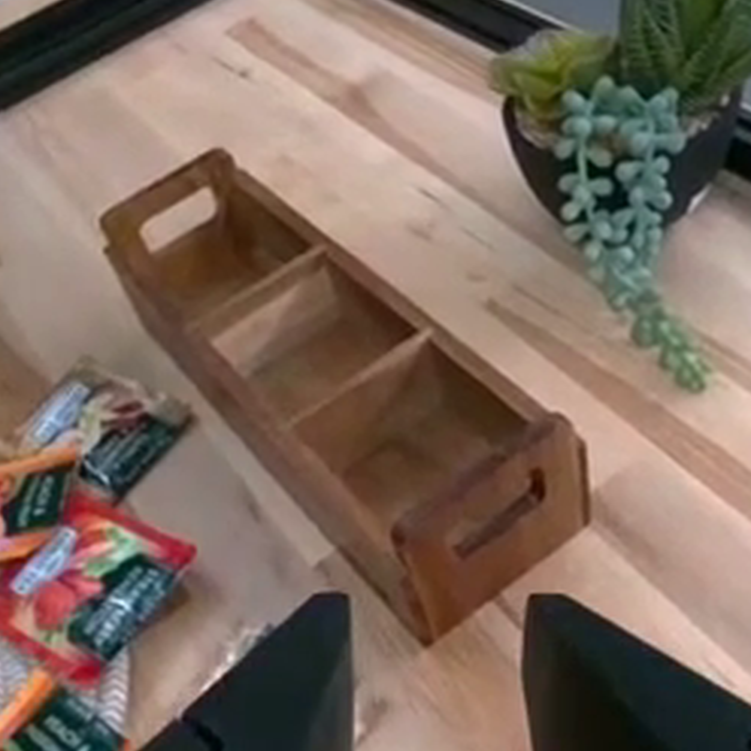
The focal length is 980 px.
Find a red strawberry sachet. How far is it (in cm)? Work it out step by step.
Pixel: (71, 607)
Edge pixels: (24, 652), (145, 524)
Size in pixels = √((145 - 24)² + (652 - 524)²) = 176 px
Physical size ≈ 6.6 cm
Depth = focal length · physical size / size in pixels = 980 · 6.6 / 176 = 36.8 cm
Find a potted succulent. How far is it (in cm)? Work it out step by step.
Pixel: (622, 101)
Edge pixels: (492, 73), (724, 144)
Size in pixels = √((724 - 492)² + (144 - 73)²) = 243 px
Physical size ≈ 10.4 cm
Depth = focal length · physical size / size in pixels = 980 · 10.4 / 243 = 41.9 cm
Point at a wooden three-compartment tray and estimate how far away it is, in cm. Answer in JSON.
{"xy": [452, 425], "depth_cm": 38.8}
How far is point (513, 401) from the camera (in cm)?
34.1
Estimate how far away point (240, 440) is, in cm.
43.0
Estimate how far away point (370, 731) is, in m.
0.330
